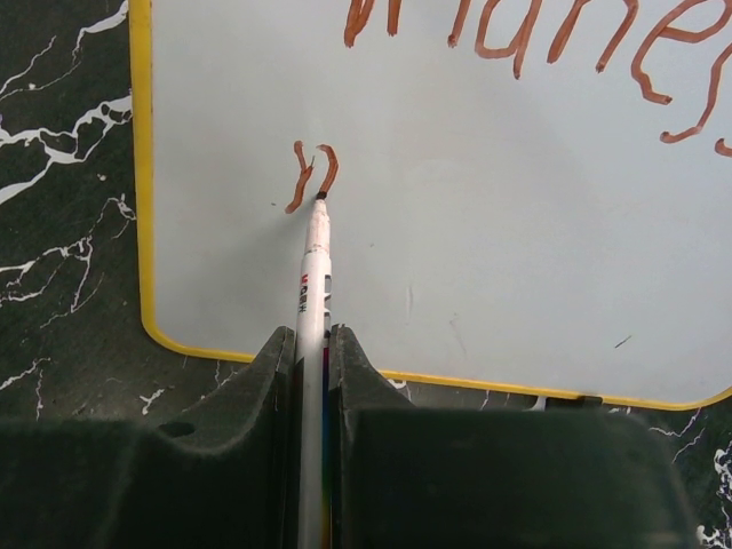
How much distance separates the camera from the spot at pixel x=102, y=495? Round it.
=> around 3 cm
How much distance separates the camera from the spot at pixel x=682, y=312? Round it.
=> around 26 cm
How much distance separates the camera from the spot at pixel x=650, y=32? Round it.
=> around 16 cm
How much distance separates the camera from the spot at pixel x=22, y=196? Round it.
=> around 25 cm
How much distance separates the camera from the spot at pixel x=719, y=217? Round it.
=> around 21 cm
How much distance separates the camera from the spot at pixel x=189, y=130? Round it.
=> around 17 cm
